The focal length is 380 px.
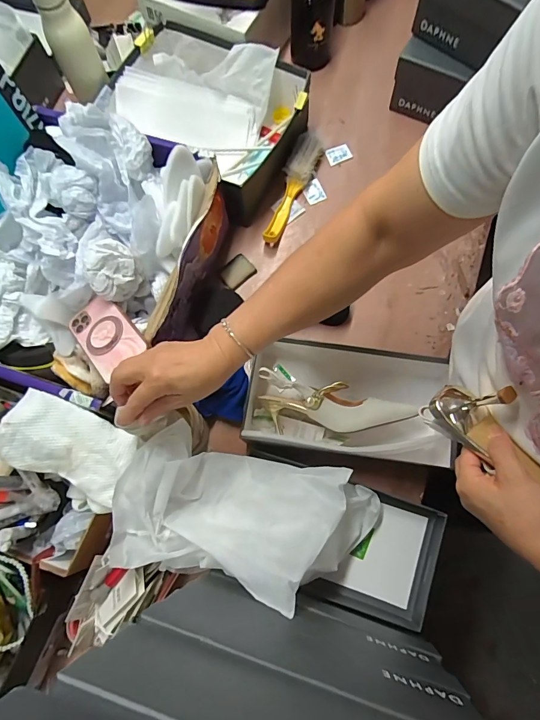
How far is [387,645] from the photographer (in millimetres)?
402

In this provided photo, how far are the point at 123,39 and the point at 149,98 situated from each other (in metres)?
0.105

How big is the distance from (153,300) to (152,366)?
0.740 feet

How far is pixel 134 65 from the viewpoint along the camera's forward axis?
0.736m

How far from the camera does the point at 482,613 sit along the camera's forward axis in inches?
45.38

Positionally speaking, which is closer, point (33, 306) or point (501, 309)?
point (501, 309)

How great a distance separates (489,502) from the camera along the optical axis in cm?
31.9

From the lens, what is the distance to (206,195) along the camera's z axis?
57.8 centimetres

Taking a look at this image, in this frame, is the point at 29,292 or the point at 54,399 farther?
the point at 29,292

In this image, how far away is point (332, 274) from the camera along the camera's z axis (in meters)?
0.388

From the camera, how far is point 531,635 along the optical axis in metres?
1.101

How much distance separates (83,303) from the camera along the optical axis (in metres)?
0.562

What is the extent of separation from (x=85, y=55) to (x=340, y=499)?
31.99 inches

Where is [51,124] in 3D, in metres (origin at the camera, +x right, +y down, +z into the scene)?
(-0.329, -0.349, 0.640)

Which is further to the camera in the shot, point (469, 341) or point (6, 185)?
point (6, 185)

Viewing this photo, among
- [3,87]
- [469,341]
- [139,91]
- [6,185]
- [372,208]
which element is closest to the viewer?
[372,208]

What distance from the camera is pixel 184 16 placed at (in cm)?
74.9

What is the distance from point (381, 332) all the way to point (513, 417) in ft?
1.048

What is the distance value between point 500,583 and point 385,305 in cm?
117.8

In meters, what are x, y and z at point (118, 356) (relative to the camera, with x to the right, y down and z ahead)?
(-0.196, 0.001, 0.510)

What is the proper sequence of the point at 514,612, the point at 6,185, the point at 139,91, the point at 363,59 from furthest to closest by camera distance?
the point at 514,612
the point at 363,59
the point at 139,91
the point at 6,185

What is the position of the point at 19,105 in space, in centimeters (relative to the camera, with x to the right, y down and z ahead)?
(-34.9, -34.8, 59.5)

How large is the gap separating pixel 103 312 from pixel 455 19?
717mm
